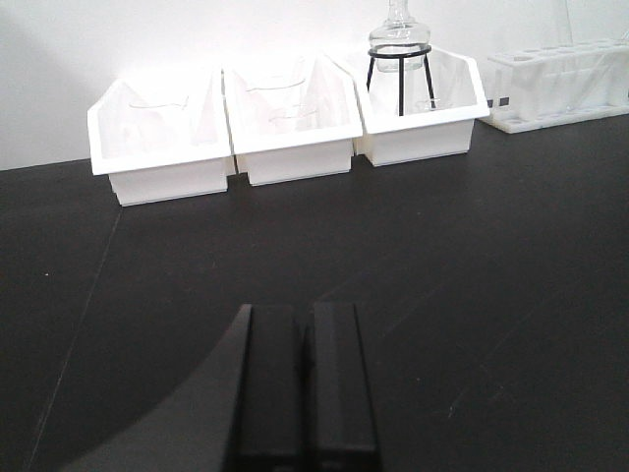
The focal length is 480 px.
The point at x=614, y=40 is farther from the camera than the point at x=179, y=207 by 0.13 metres.
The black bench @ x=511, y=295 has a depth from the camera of 0.37 metres.
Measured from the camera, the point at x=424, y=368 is 0.32 metres away.
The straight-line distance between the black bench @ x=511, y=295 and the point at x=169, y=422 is 0.35 metres.
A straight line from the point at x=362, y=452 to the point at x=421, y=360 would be 0.27 metres long.
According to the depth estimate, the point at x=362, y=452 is 0.07 metres from the camera.
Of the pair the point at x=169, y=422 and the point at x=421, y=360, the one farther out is the point at x=421, y=360.
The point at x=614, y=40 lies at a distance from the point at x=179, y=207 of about 0.65 metres.
